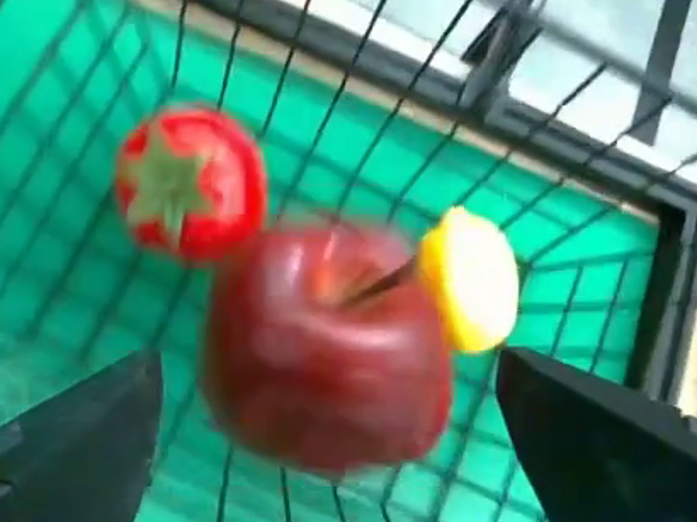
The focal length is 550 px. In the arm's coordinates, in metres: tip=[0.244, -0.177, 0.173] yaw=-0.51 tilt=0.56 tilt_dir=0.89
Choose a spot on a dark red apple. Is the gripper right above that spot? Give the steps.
Dark red apple: at (325, 351)
Going straight down, the gripper lands at: (292, 376)
Error right in the picture ≈ 0.011 m
Error up in the picture ≈ 0.009 m
Picture right, in the arm's axes = (cos(yaw), sin(yaw)) = (cos(-0.51), sin(-0.51)) = (0.873, -0.488)
Picture up, in the arm's axes = (-sin(yaw), cos(yaw)) = (0.488, 0.873)
Move = error right · picture right + error up · picture up = 0.011 · (0.873, -0.488) + 0.009 · (0.488, 0.873) = (0.014, 0.002) m
New position = tip + move = (0.244, -0.177) + (0.014, 0.002) = (0.258, -0.175) m
Length of the move = √(0.014² + 0.002²) = 0.014 m
Lined up (within 0.02 m)? 0.014 < 0.02, so yes
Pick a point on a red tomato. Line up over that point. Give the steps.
Red tomato: at (187, 181)
Going straight down, the gripper lands at: (292, 376)
Error right in the picture ≈ -0.041 m
Error up in the picture ≈ 0.085 m
Picture right, in the arm's axes = (cos(yaw), sin(yaw)) = (cos(-0.51), sin(-0.51)) = (0.873, -0.488)
Picture up, in the arm's axes = (-sin(yaw), cos(yaw)) = (0.488, 0.873)
Move = error right · picture right + error up · picture up = -0.041 · (0.873, -0.488) + 0.085 · (0.488, 0.873) = (0.006, 0.094) m
New position = tip + move = (0.244, -0.177) + (0.006, 0.094) = (0.250, -0.083) m
Length of the move = √(0.006² + 0.094²) = 0.094 m
Lined up before the move (within 0.02 m)? 0.094 ≥ 0.02, so no
